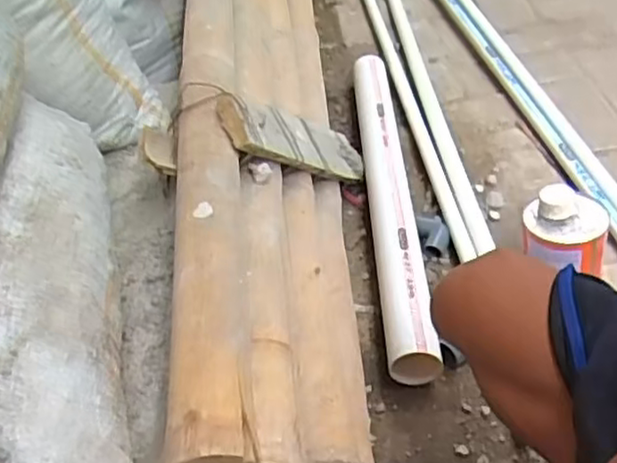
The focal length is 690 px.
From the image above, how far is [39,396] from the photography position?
1.566 feet

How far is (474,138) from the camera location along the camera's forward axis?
3.666ft

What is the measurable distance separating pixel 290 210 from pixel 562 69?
0.686 m

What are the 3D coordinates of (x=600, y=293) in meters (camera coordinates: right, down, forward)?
(0.216, 0.046, 0.510)

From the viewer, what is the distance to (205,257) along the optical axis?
596 mm

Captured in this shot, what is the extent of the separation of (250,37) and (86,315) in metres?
0.625

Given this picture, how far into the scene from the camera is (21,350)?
0.483 metres

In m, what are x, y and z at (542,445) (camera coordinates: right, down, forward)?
(0.170, 0.155, 0.499)

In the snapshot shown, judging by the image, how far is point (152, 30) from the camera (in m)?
1.066

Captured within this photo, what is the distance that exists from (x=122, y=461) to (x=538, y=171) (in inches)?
30.93

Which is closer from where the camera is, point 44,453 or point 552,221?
point 44,453

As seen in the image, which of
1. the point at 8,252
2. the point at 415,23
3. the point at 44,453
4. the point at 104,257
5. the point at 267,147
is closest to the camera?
the point at 44,453

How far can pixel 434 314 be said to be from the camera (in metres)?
0.570

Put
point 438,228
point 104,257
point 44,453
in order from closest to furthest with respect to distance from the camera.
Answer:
point 44,453 → point 104,257 → point 438,228

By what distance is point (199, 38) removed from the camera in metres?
0.854

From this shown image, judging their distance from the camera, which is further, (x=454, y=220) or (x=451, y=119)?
(x=451, y=119)

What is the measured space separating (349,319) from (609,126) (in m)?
0.611

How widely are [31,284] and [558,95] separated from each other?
3.131 feet

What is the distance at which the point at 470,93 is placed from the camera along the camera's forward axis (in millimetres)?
1214

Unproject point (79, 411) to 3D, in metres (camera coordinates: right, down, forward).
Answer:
(-0.164, 0.129, 0.493)

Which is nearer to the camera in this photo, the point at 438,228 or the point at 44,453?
the point at 44,453

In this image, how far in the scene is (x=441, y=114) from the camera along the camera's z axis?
46.44 inches

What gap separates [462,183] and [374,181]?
134 mm
